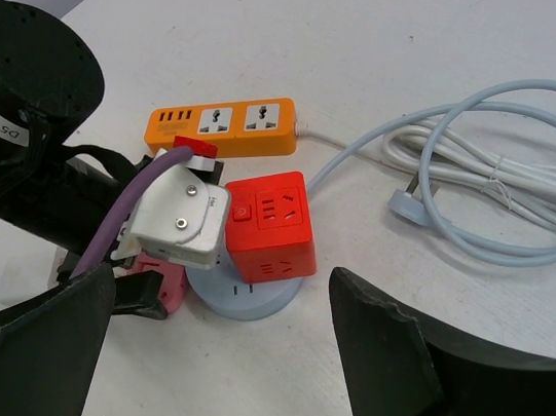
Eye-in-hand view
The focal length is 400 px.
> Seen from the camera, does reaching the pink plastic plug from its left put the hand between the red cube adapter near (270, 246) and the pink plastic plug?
No
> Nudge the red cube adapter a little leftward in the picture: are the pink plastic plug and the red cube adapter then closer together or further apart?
Closer together
